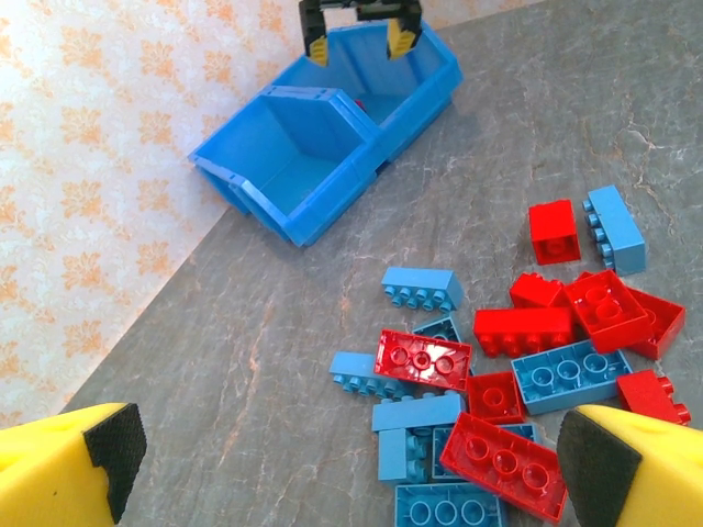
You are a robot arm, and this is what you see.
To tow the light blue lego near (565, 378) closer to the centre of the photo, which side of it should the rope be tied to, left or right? left
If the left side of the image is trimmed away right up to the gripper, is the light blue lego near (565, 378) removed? no
